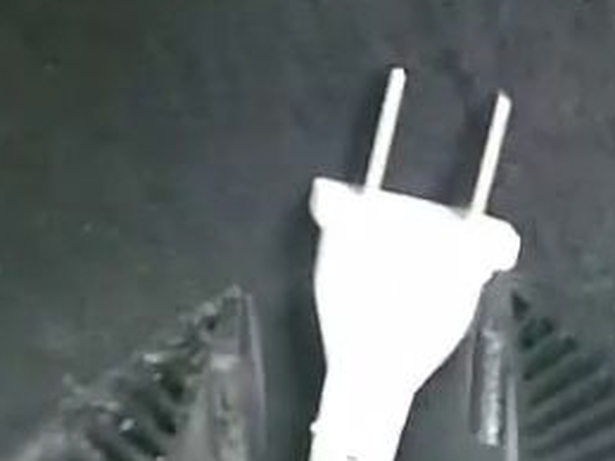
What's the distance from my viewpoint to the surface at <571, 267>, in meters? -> 0.133 m
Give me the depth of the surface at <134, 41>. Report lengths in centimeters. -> 12.3 cm
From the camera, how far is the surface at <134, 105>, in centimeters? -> 12.5 cm
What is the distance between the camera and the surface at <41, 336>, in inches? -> 5.2 in
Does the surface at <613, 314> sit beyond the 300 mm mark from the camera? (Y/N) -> N
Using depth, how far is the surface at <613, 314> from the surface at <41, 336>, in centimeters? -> 7.1 cm
